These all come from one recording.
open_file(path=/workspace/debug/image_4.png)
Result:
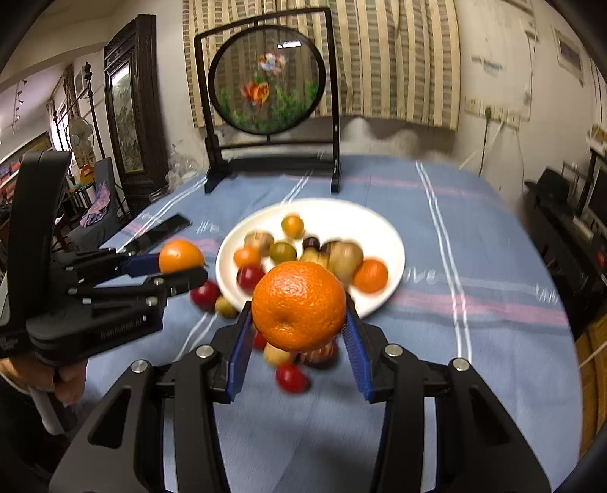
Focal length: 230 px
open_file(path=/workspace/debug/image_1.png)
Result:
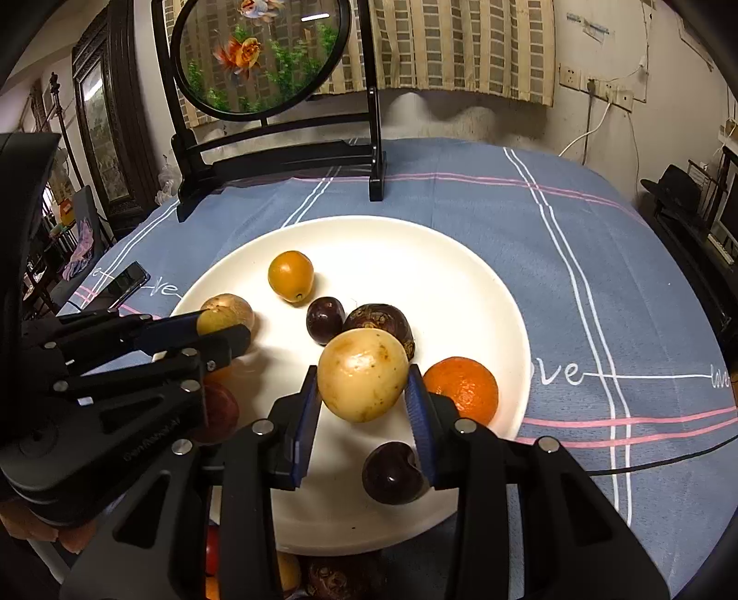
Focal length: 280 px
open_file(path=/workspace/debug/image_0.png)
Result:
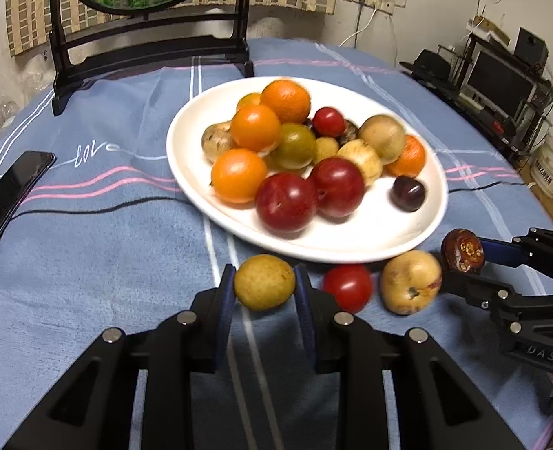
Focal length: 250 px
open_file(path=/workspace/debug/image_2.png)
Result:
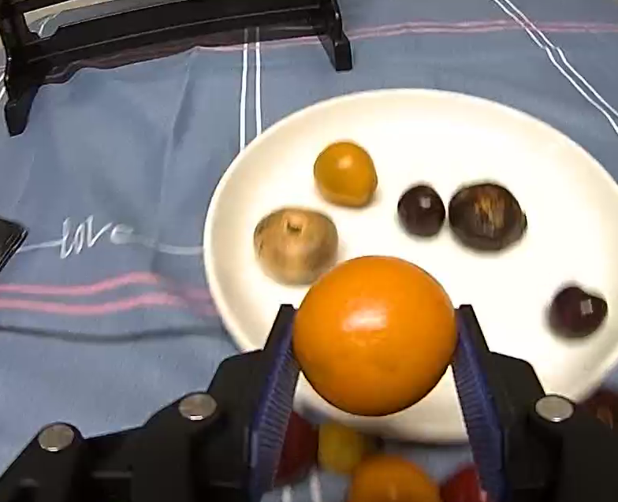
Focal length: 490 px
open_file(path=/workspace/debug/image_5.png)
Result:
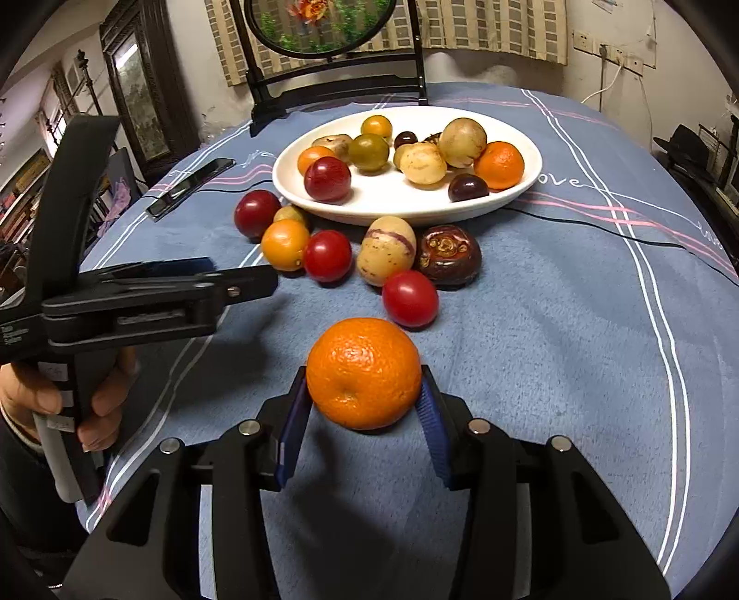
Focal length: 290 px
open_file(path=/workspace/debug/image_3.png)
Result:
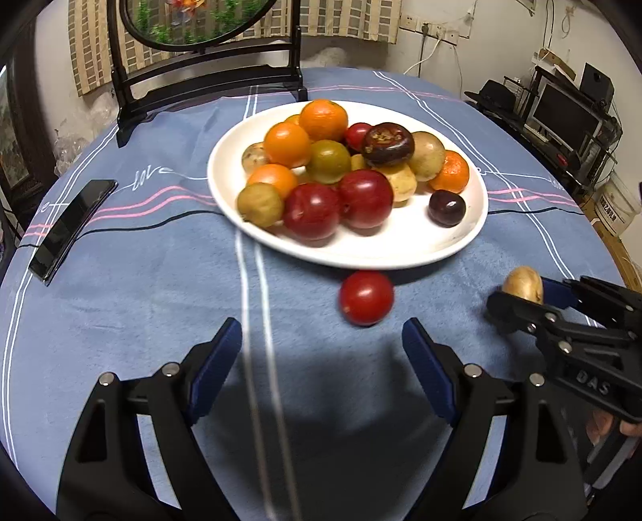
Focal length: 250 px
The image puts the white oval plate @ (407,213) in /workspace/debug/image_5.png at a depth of 16.1cm.
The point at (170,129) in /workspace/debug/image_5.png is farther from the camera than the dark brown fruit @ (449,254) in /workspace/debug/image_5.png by 89.4cm.
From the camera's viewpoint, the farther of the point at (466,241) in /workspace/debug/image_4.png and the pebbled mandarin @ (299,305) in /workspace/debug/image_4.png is the point at (466,241) in /workspace/debug/image_4.png.
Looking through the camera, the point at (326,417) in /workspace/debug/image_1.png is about 15.8cm away.
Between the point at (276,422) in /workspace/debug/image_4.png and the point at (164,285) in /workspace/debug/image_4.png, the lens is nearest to the point at (164,285) in /workspace/debug/image_4.png.
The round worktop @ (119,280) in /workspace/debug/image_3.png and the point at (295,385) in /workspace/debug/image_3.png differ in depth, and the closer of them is the point at (295,385) in /workspace/debug/image_3.png.
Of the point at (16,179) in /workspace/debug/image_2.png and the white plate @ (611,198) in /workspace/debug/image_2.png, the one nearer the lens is the white plate @ (611,198) in /workspace/debug/image_2.png.
